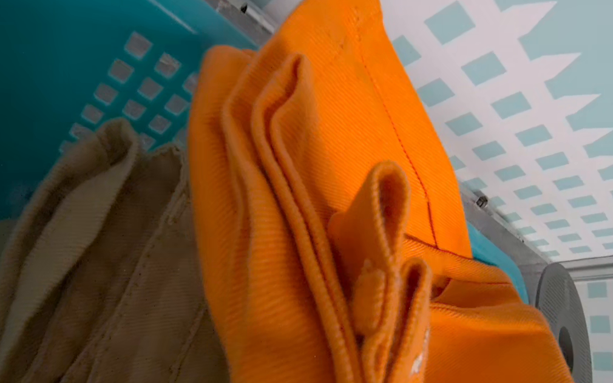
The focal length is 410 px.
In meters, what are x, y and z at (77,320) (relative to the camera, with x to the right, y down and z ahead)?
(-0.067, 0.036, 0.120)

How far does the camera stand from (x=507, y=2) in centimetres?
31.9

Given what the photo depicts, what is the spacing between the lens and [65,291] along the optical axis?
0.123 meters

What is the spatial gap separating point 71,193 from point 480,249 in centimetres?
25.0

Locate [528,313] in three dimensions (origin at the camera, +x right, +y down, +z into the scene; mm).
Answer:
(135, 70, 234)

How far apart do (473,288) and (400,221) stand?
0.186m

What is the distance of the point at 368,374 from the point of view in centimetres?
7.1

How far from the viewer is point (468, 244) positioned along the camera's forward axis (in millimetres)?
246

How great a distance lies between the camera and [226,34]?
0.151 metres

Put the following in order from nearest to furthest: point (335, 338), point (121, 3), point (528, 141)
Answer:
1. point (335, 338)
2. point (121, 3)
3. point (528, 141)

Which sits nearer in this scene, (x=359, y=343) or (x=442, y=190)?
(x=359, y=343)

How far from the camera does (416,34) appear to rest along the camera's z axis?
1.165 ft

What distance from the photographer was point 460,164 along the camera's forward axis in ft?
1.652

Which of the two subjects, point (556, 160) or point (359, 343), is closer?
point (359, 343)

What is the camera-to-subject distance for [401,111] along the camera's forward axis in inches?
7.26

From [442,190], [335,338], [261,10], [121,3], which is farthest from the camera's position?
[261,10]

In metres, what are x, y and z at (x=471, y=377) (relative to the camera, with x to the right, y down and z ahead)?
(0.086, 0.091, 0.198)

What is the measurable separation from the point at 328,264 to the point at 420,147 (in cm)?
13.1

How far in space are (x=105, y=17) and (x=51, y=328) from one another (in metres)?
0.090

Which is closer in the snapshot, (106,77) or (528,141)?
(106,77)

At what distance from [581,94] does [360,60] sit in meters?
0.325

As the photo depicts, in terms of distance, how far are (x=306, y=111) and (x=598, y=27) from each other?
32.6 cm

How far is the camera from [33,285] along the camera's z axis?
0.393ft
